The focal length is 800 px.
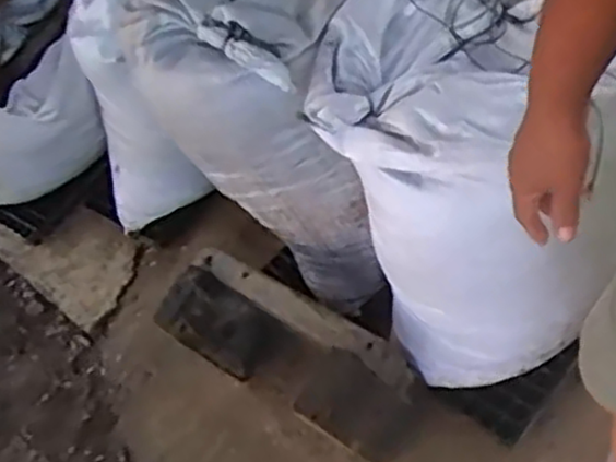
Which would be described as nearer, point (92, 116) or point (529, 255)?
point (529, 255)

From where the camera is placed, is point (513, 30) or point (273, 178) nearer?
point (513, 30)

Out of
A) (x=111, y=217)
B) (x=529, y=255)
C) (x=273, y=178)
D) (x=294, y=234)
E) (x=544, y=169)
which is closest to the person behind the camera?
(x=544, y=169)

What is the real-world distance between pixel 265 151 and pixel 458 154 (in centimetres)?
31.7

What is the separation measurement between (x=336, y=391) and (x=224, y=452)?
38.5cm

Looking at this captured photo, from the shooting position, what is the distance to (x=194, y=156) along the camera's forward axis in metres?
1.20

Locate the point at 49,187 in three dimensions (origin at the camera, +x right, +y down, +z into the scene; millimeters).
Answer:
(-582, -98, 1868)

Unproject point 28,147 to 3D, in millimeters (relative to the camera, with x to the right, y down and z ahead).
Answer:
(-558, -166, 1661)

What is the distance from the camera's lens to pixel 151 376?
1.60 metres

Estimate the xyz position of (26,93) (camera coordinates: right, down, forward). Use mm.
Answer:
(-513, -251, 1516)

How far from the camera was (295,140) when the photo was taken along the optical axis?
1132 mm

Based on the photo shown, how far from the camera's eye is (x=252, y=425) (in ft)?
4.60

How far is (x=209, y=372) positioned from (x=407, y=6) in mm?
753

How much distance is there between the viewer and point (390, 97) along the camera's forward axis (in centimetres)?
99.9

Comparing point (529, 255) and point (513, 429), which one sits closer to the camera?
point (529, 255)

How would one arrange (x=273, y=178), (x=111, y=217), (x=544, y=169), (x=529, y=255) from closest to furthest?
1. (x=544, y=169)
2. (x=529, y=255)
3. (x=273, y=178)
4. (x=111, y=217)

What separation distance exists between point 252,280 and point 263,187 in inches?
6.04

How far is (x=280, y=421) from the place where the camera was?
137.6cm

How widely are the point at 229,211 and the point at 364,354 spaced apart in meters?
0.70

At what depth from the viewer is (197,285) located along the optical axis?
1.28 metres

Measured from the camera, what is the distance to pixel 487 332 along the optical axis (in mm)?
1076

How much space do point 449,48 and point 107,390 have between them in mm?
1011

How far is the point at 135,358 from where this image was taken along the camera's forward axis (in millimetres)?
1629
